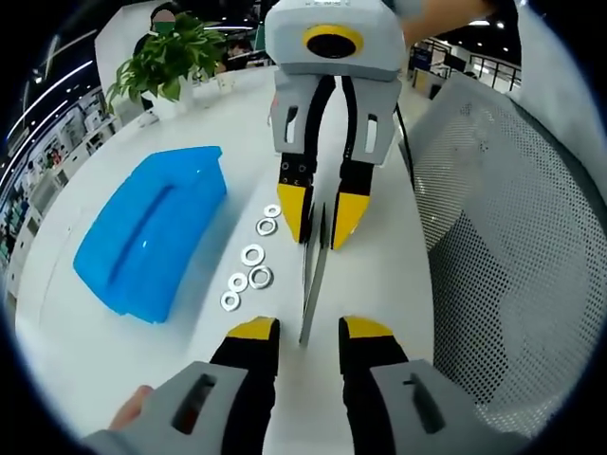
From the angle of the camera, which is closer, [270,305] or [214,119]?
[270,305]

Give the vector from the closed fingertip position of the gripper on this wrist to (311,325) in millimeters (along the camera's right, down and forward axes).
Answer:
(0, 5, 5)

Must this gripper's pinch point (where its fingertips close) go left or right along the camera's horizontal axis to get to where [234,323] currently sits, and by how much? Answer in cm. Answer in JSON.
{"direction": "left", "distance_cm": 5.3}

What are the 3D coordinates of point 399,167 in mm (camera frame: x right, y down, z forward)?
(120, -80, 230)

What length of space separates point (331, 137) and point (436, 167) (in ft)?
0.520

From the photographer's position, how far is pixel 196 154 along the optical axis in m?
0.173

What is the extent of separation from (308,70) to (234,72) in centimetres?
156.1

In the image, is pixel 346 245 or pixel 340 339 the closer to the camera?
pixel 340 339

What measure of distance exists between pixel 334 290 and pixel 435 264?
0.424 ft

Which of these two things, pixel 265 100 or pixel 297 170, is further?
pixel 265 100

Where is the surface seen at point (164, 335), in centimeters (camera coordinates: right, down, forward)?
(-11.0, 8.2, 10.9)

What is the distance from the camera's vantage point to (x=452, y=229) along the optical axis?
0.592 feet

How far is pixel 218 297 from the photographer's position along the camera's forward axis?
5.22 inches

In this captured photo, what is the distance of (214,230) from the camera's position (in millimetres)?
171

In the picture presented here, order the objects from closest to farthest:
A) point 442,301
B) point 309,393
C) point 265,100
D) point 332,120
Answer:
point 309,393 < point 442,301 < point 332,120 < point 265,100

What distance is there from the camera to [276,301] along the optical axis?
0.431ft

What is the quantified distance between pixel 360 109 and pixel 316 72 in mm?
37

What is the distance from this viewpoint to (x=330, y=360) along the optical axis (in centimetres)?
10.5

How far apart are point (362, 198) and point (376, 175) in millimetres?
108

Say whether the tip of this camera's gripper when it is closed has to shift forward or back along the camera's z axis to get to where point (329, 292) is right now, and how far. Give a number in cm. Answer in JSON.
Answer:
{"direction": "forward", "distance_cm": 2.0}

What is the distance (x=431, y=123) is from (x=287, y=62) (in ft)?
0.807

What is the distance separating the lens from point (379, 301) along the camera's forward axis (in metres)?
0.128

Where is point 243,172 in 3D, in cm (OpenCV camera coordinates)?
(-7.7, -6.8, 22.6)

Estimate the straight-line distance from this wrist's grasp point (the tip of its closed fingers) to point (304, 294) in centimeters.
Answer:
2.4

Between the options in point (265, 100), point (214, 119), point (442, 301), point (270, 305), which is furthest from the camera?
point (265, 100)

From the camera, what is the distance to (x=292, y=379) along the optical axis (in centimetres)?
9.8

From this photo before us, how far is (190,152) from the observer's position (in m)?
0.173
